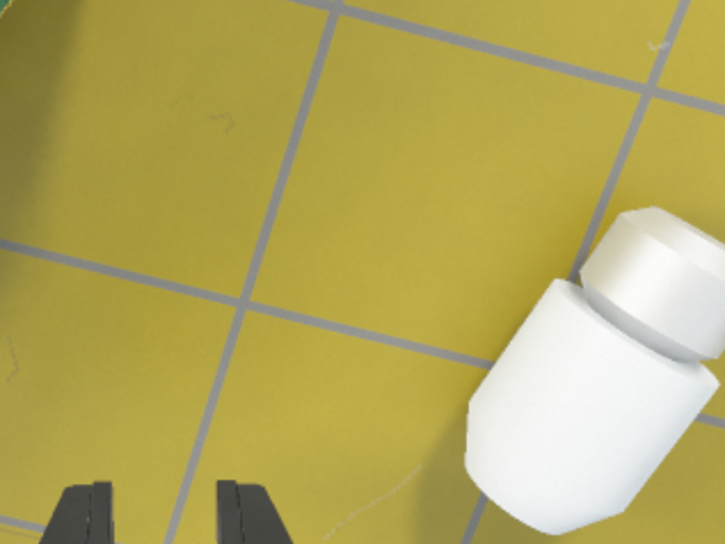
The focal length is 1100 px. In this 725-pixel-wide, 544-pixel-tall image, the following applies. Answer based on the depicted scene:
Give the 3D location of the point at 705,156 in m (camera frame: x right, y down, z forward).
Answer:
(0.042, -0.015, 0.151)

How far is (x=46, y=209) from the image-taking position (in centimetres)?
13.8

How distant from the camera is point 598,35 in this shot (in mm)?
143

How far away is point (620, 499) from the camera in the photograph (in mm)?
143

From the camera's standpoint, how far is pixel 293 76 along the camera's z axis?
0.451 feet

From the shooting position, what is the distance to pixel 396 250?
0.148 m

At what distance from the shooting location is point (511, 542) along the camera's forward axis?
0.168m

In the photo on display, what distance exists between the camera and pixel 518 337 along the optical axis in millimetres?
146

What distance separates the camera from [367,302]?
15.0 centimetres
